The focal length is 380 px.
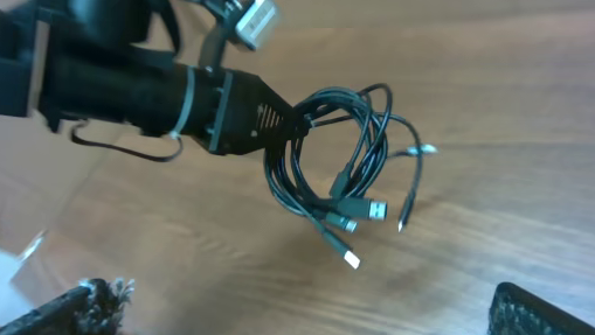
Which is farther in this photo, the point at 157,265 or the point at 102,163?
the point at 102,163

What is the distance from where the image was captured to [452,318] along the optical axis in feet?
1.400

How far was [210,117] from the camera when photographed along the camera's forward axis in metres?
0.294

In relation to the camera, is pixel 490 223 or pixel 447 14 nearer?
pixel 490 223

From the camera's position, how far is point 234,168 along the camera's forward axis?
0.738m

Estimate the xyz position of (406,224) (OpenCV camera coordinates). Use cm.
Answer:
(14.7, 7.7, 51.0)

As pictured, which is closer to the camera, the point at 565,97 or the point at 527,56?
the point at 565,97

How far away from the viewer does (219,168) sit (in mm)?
759

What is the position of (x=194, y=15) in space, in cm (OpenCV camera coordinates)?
(-30.4, -45.0, 112.2)

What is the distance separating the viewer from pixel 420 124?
0.593 metres

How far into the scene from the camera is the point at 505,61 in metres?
0.585

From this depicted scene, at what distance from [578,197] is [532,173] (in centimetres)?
5.7

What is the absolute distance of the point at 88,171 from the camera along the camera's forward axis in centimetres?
99.1

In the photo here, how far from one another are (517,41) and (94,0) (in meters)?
0.611

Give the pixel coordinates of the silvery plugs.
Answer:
[361,213]

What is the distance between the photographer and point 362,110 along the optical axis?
1.073 feet

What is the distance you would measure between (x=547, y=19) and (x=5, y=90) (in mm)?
709

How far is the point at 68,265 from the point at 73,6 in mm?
743
